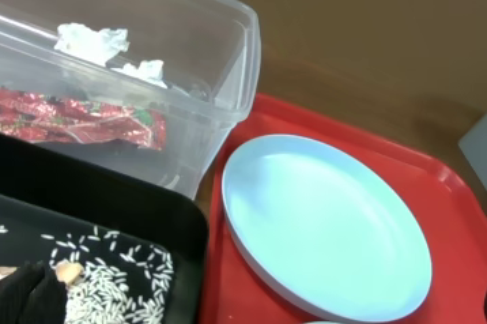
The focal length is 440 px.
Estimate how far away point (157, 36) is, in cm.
40.5
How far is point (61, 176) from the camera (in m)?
0.263
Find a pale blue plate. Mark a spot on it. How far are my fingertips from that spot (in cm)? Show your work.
Where the fingertips would meet: pixel (270, 285), depth ≈ 9.5 cm
Pale blue plate: pixel (327, 236), depth ≈ 36.0 cm
Ahead = object depth - fingertip depth = 36.0 - 9.5 = 26.5 cm
Right of the fingertips ≈ 4.3 cm
Down from the fingertips ≈ 5.3 cm
Total distance = √(ahead² + right² + down²) = √(26.5² + 4.3² + 5.3²) = 27.4 cm
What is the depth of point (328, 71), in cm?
63.6
